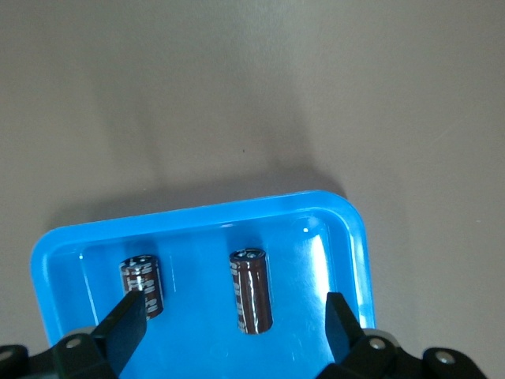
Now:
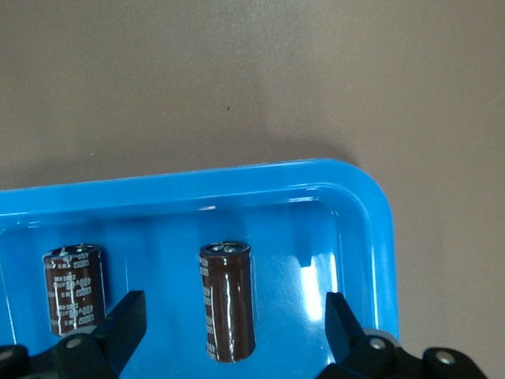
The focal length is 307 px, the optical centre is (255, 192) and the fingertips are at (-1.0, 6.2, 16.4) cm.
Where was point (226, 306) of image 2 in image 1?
[251, 296]
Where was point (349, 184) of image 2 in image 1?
[334, 208]
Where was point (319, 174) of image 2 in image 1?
[312, 201]
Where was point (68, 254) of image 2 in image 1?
[136, 264]
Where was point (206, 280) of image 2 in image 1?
[235, 278]
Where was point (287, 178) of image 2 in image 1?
[289, 205]
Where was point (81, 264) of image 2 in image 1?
[147, 270]
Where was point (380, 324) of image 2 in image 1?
[361, 303]
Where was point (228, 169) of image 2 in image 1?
[246, 201]
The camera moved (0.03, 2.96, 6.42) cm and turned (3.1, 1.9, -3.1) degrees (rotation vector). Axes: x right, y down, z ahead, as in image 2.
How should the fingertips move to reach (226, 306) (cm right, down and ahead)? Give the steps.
Same point in image 1: (251, 296)
Lens distortion: small
With the camera's turn undone = (251, 296) rotated by (-3.1, -1.9, 3.1) degrees = (234, 314)
Shift in x = 234 - 226 = 8 px, too small to triangulate
Estimated depth ≈ 16.5 cm
Right of the camera = (x - centre x) · depth / focal length = (226 - 255) · 16.5 / 307 = -1.6 cm
Down from the camera = (y - centre y) · depth / focal length = (306 - 192) · 16.5 / 307 = 6.1 cm
From the fingertips = (right, down, depth) - fingertips = (-1.6, 6.1, 16.5) - (-1.0, 6.2, 16.4) = (-0.6, -0.1, 0.1) cm
Between the fingers? yes
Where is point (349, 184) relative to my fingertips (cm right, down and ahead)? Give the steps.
Same point in image 1: (334, 208)
Lens distortion: small
With the camera's turn undone = (334, 208) rotated by (-3.1, -1.9, 3.1) degrees = (322, 228)
Shift in y = 228 - 184 = 44 px
Pixels from centre = 228 - 192 = 36 px
Depth = (focal length · move down - pixels from centre · move ahead) / shift = (307 · 2.96 - 36 · 6.42) / 44 = (908.72 - 231.12) / 44 = 677.6 / 44 = 15.4 cm
Right of the camera = (x - centre x) · depth / focal length = (349 - 255) · 15.4 / 307 = 4.7 cm
Down from the camera = (y - centre y) · depth / focal length = (184 - 192) · 15.4 / 307 = -0.4 cm
From the fingertips = (right, down, depth) - fingertips = (4.7, -0.4, 15.4) - (-1.0, 6.2, 16.4) = (5.7, -6.6, -1.0) cm
Between the fingers? no
